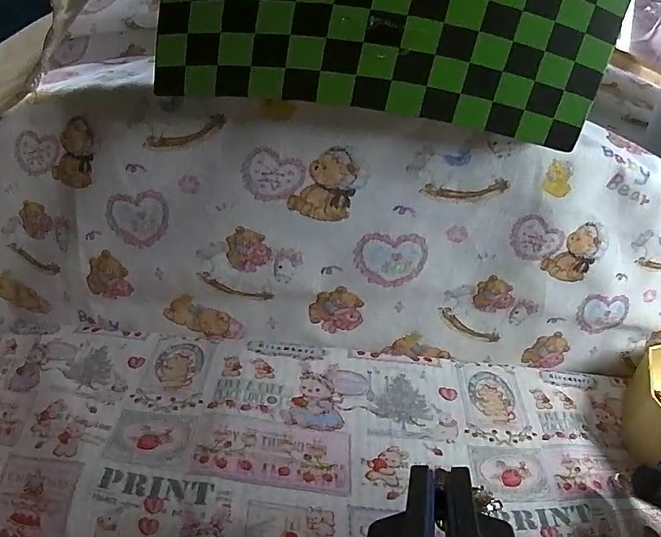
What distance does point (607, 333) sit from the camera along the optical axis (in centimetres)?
23.9

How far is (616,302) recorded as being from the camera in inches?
8.89

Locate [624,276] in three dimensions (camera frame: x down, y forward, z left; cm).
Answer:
(-0.2, 21.8, -16.3)

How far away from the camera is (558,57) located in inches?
5.68

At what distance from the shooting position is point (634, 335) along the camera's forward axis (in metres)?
0.239

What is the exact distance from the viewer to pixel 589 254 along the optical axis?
0.212 meters

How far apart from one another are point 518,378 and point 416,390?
66 mm

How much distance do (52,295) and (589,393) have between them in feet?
1.106

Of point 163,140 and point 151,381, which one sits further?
point 151,381

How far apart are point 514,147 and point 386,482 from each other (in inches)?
6.28

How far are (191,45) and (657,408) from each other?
27.4cm

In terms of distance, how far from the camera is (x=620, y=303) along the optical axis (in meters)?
0.226

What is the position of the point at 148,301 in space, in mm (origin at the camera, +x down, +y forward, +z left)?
(14, 241, 102)

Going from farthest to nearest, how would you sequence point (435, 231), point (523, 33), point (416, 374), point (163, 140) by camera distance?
1. point (416, 374)
2. point (435, 231)
3. point (163, 140)
4. point (523, 33)

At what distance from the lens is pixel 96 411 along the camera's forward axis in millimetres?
197

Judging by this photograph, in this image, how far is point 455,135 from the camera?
0.188 m

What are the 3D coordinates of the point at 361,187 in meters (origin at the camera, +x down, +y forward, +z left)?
(-0.037, 0.205, -0.013)

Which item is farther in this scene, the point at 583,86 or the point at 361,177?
the point at 361,177

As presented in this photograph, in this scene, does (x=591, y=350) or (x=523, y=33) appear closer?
(x=523, y=33)

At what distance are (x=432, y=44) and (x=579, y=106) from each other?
0.208ft

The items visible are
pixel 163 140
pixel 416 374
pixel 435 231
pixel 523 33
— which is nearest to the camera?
pixel 523 33

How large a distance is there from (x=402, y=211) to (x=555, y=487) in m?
0.153

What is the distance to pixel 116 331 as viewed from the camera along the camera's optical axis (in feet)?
0.820
